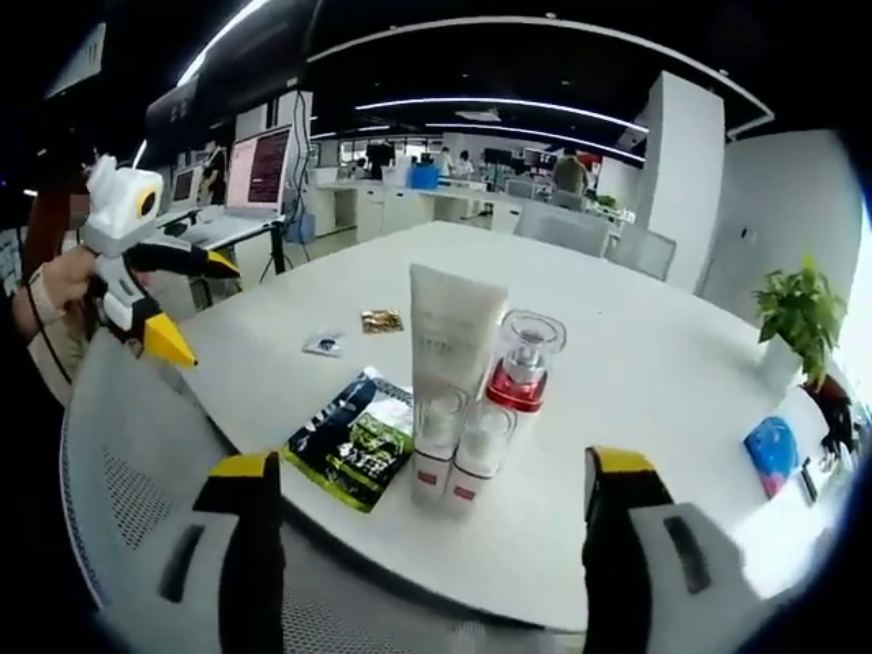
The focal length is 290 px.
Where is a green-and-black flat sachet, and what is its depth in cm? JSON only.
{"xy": [353, 440], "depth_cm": 25.9}
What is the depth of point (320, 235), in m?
3.434
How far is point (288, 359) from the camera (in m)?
0.362
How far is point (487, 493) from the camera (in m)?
0.221
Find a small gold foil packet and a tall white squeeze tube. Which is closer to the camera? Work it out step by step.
Small gold foil packet: pixel (382, 322), depth ≈ 46.2 cm
Tall white squeeze tube: pixel (447, 341), depth ≈ 16.8 cm
Comparison: 16.8 < 46.2
Closer: tall white squeeze tube
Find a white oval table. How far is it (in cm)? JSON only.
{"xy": [656, 369], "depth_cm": 38.4}
